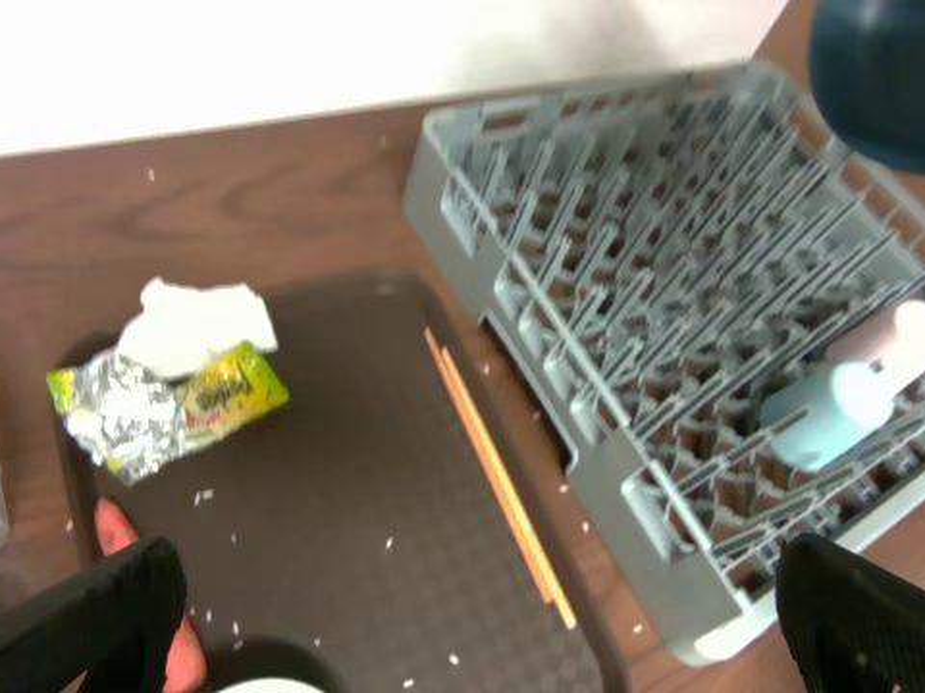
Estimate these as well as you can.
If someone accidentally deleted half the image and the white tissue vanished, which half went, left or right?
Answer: left
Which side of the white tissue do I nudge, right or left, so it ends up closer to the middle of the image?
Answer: left
